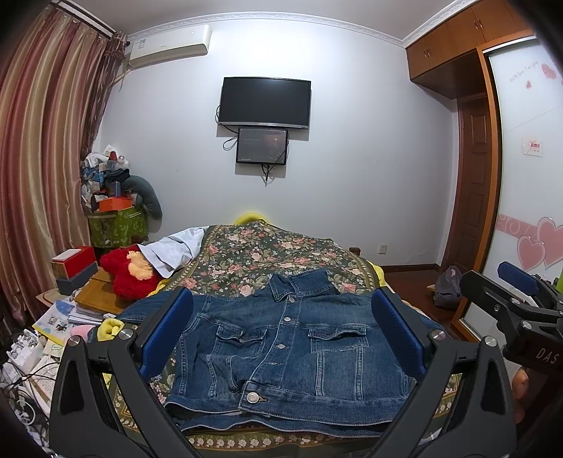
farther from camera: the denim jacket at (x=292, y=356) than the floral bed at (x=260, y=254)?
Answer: nope
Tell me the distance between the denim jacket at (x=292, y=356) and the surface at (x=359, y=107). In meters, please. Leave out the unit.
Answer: 2.00
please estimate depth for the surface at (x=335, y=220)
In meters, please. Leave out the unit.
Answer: 1.93
